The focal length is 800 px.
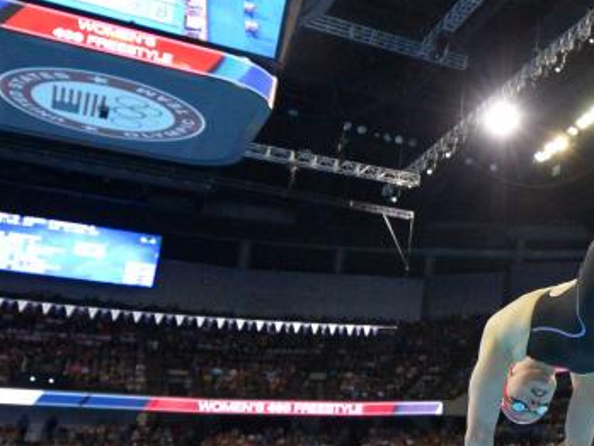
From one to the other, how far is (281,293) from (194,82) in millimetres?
29072

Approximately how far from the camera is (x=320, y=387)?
1415 inches

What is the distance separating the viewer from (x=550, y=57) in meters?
17.4

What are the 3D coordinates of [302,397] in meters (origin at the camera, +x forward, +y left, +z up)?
(34.83, -0.28, -7.48)

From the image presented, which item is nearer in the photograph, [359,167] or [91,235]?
[359,167]

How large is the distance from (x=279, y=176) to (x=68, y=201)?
970cm

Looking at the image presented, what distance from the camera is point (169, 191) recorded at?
111 feet

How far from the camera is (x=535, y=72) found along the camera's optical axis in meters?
18.1

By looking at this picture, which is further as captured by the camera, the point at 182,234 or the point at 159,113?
the point at 182,234

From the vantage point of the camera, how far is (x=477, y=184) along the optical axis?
3125 cm

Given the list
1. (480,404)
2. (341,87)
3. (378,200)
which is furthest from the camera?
(378,200)

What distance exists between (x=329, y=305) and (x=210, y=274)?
6000 mm

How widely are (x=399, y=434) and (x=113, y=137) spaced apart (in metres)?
25.6

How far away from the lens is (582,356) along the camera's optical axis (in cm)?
386

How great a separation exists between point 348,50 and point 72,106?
9717 millimetres

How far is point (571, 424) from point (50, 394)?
97.0 ft

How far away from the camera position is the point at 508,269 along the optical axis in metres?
37.3

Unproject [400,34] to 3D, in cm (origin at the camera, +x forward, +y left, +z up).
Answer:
(1931, -254, 458)

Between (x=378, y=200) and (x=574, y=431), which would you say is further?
(x=378, y=200)

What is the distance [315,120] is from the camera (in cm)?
2529

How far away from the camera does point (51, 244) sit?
3437cm

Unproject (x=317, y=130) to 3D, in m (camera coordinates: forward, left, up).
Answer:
(26.53, -0.71, 3.07)

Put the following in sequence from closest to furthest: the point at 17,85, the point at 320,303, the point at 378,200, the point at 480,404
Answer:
the point at 480,404
the point at 17,85
the point at 378,200
the point at 320,303
